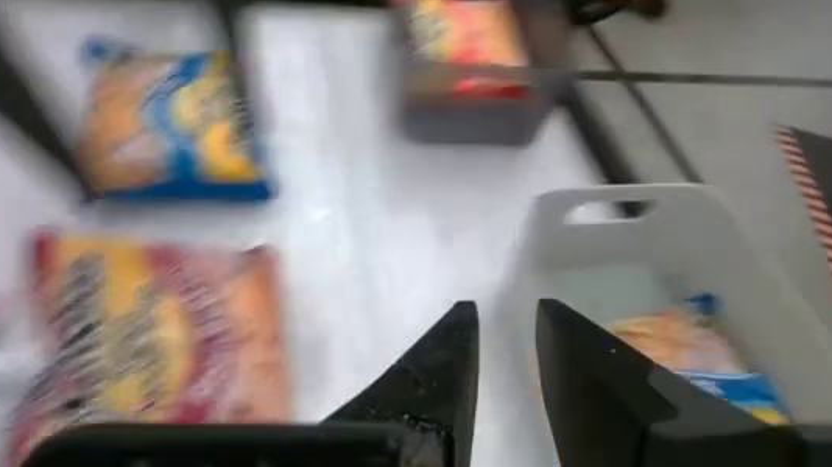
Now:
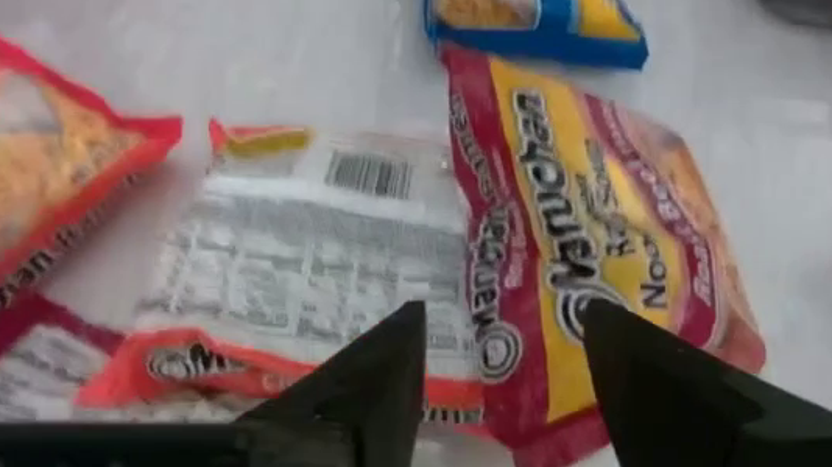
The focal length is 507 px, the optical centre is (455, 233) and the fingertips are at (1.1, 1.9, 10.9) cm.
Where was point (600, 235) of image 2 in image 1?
[119, 363]
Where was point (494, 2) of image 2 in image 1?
[124, 169]
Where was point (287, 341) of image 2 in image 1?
out of view
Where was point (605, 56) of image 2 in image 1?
[238, 193]
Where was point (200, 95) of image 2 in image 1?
out of view
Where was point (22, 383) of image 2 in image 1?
out of view
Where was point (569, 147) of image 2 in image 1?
[117, 294]
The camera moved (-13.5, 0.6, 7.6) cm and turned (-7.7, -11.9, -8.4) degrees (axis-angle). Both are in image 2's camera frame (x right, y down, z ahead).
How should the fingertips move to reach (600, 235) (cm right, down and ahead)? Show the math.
Same point in image 1: (119, 363)
Lens distortion: small
Without the rotation = (119, 363) rotated by (7.7, 11.9, 8.4) degrees = (250, 246)
Disparity in x = 250 - 600 = -350 px
Pixels from centre = 250 - 455 = -205 px
Depth = (focal length * move right - pixels from centre * move ahead) / disparity = (507 * (-13.5) - (-205) * 7.6) / (-350) = (-6844.5 - (-1558)) / (-350) = -5286.5 / (-350) = 15.1 cm
Right of the camera = (x - centre x) * depth / focal length = (600 - 455) * 15.1 / 507 = 4.3 cm
Down from the camera = (y - centre y) * depth / focal length = (235 - 233) * 15.1 / 507 = 0.1 cm
From the fingertips = (right, down, depth) - fingertips = (4.3, 0.1, 15.1) - (1.1, 1.9, 10.9) = (3.2, -1.8, 4.2) cm
Between the fingers? no
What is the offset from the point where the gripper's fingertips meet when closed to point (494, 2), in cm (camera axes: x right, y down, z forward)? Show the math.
Same point in image 1: (124, 169)
Lens distortion: small
Without the rotation = (124, 169) rotated by (7.7, 11.9, 8.4) degrees = (267, 71)
Disparity in x = 267 - 494 = -227 px
Pixels from centre = 267 - 455 = -188 px
Depth = (focal length * move right - pixels from centre * move ahead) / disparity = (507 * (-13.5) - (-188) * 7.6) / (-227) = (-6844.5 - (-1428.8)) / (-227) = -5415.7 / (-227) = 23.9 cm
Right of the camera = (x - centre x) * depth / focal length = (494 - 455) * 23.9 / 507 = 1.8 cm
Down from the camera = (y - centre y) * depth / focal length = (2 - 233) * 23.9 / 507 = -10.9 cm
From the fingertips = (right, down, depth) - fingertips = (1.8, -10.9, 23.9) - (1.1, 1.9, 10.9) = (0.7, -12.8, 13.0) cm
Between the fingers? no
